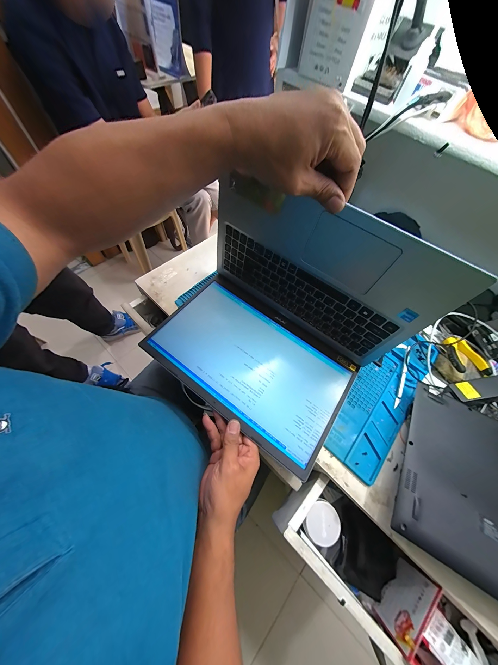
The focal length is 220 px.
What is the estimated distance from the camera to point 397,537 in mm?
309

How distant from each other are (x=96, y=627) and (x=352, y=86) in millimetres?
710

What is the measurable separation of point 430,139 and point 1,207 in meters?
0.557

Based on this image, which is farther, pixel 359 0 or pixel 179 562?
pixel 359 0

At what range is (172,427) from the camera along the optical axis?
1.176 ft

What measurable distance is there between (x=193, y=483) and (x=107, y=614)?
150 mm

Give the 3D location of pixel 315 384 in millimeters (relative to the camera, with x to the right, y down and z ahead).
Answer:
(121, 95, 392)

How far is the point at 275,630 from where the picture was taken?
0.744 m

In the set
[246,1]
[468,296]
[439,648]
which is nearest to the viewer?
[468,296]

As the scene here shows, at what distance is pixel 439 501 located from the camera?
0.294 meters

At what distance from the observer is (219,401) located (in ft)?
1.192

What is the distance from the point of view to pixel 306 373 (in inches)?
15.71

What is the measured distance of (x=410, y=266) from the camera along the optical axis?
0.254 m

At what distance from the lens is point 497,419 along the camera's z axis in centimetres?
37.6

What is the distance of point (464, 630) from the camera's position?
291 mm

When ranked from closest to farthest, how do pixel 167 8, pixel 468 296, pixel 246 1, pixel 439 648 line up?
pixel 468 296, pixel 439 648, pixel 246 1, pixel 167 8

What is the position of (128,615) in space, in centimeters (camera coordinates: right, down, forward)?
(-9.3, 21.8, 16.6)

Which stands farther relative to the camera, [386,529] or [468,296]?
[386,529]

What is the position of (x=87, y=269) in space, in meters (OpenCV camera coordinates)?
(-1.103, -0.430, 1.474)

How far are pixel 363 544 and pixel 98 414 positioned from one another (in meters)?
0.441

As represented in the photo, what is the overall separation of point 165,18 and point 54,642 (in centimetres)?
170.1

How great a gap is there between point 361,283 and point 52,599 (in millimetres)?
417
